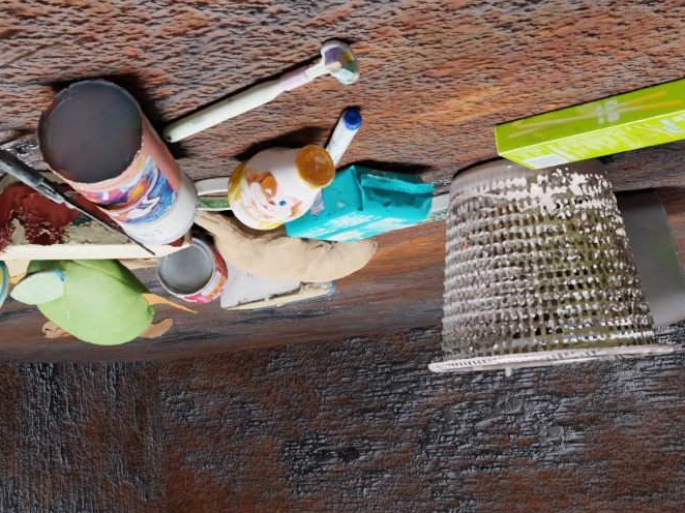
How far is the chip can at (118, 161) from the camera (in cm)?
69.0
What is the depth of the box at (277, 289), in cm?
119.8
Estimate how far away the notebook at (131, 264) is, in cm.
108.1
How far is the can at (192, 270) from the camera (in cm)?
105.8
